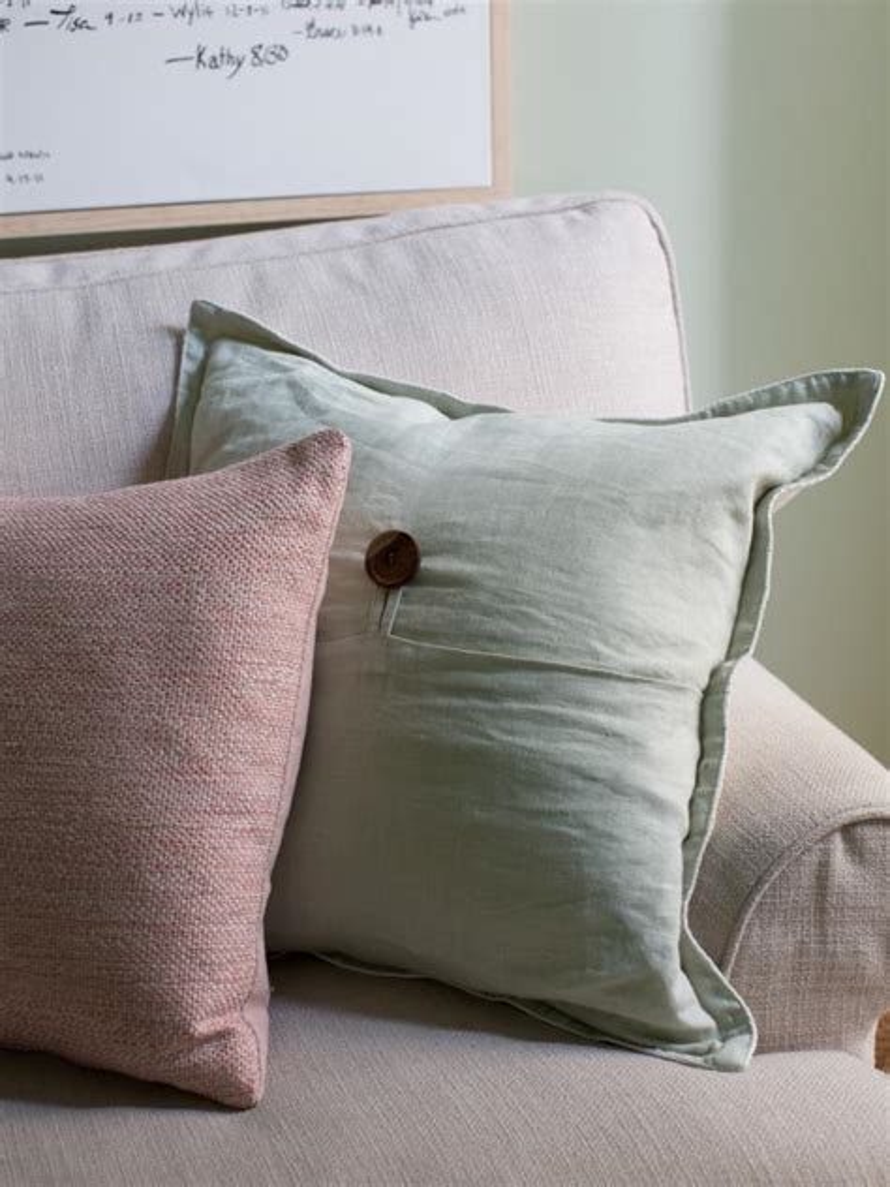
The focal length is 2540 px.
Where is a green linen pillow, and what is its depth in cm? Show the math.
Location: (521, 675)
Opposite edges: (475, 404), (571, 1030)
Apparent span = √((571 - 475)² + (1030 - 404)²) = 633 px
True span ≈ 45.0 cm
Depth = focal length × true span / apparent span = 2540 × 45.0 / 633 = 180.6 cm
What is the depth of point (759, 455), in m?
1.837
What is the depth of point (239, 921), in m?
1.725
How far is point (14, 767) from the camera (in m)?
1.714
